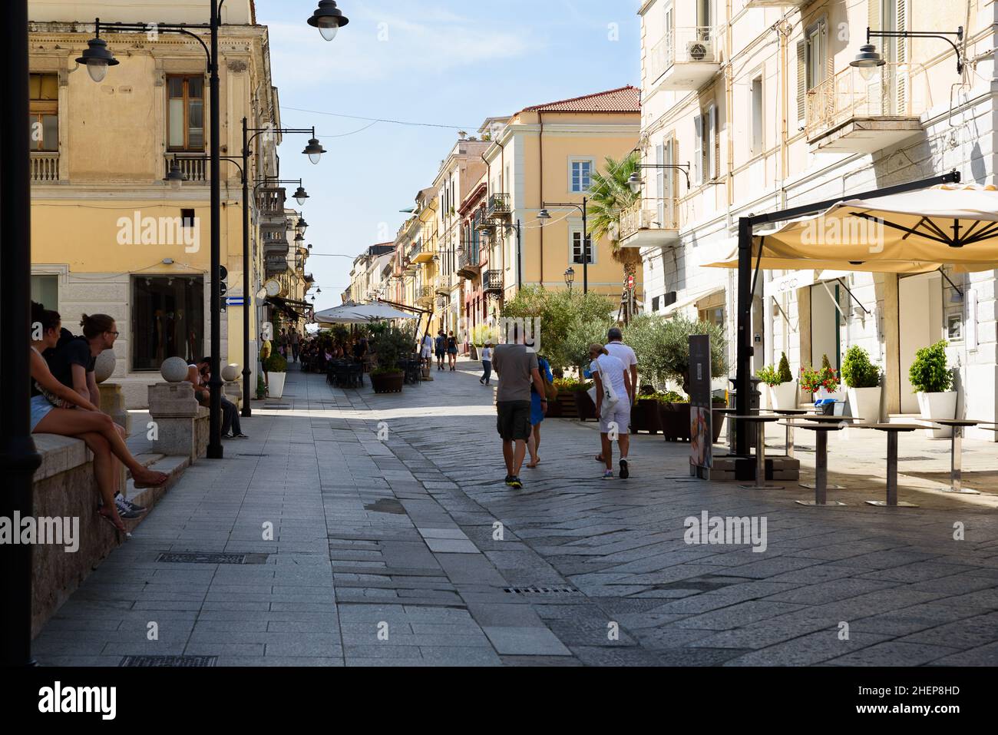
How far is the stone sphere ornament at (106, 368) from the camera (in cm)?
1028.1
